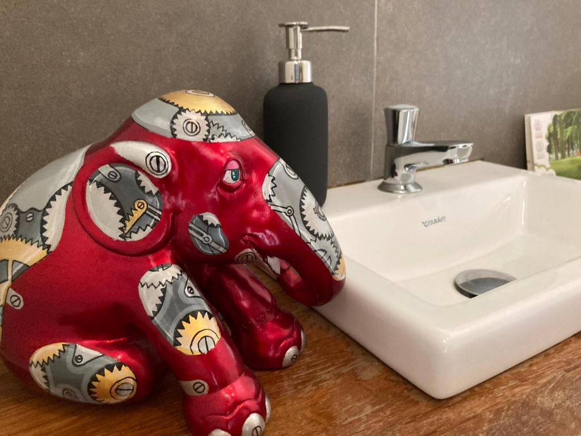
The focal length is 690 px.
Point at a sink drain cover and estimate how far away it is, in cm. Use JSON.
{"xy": [480, 281], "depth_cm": 71.5}
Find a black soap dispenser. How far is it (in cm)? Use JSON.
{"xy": [300, 114], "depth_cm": 66.0}
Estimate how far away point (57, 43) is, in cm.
60.6
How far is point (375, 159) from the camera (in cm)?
83.2
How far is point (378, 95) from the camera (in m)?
0.801
